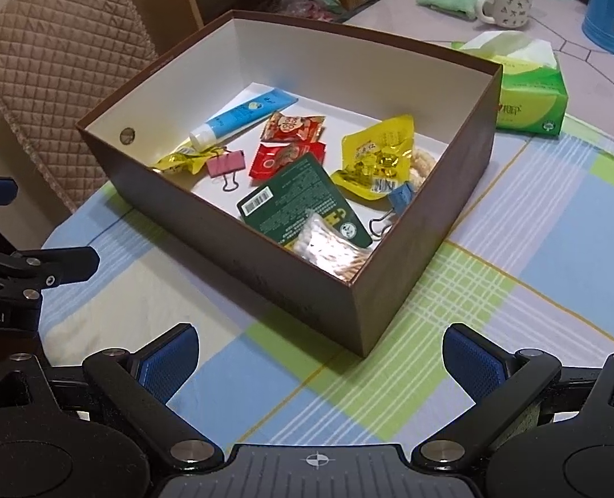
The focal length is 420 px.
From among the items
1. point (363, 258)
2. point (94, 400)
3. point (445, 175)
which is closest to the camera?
point (94, 400)

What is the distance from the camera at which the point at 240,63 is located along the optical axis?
1.719 ft

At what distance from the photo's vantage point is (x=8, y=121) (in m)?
0.783

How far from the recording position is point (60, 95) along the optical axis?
2.830ft

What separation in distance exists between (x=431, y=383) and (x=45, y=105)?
999 mm

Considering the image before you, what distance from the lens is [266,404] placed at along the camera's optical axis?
0.313m

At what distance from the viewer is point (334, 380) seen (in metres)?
0.314

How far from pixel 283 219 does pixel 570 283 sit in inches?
10.42

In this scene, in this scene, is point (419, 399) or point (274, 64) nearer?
point (419, 399)

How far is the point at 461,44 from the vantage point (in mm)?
435

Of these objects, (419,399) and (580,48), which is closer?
(419,399)

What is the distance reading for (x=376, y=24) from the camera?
62.8 centimetres

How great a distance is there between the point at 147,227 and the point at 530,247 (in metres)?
0.382

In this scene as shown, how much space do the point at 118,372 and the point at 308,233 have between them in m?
0.272

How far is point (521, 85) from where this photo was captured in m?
0.384

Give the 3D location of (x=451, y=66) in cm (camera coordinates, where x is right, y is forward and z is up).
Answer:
(13.3, 35.1, 16.6)

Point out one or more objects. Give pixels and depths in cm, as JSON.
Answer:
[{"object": "green tissue pack", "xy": [526, 88], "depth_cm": 38.2}, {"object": "brown box", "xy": [318, 288], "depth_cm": 25.8}, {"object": "blue tube", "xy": [240, 116], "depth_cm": 49.4}, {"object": "yellow candy bag", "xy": [378, 156], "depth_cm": 40.8}, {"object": "dark green card packet", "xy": [301, 203], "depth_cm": 38.6}, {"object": "pink binder clip", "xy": [226, 166], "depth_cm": 46.6}]

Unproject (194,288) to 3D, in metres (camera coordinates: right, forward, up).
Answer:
(-0.103, 0.384, -0.037)
